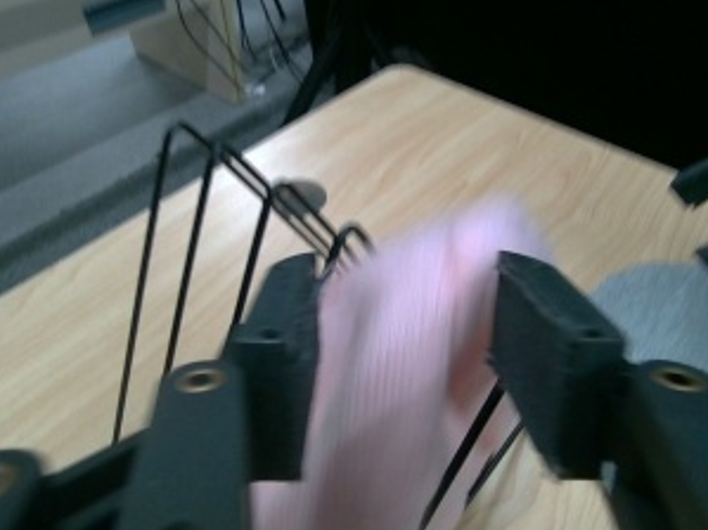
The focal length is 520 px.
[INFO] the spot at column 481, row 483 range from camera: 27.6 cm
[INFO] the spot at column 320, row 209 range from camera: 43.2 cm
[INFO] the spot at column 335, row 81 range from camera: 147.6 cm
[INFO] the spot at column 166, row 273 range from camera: 38.5 cm
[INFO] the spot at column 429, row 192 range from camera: 44.5 cm
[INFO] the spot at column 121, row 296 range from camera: 36.9 cm
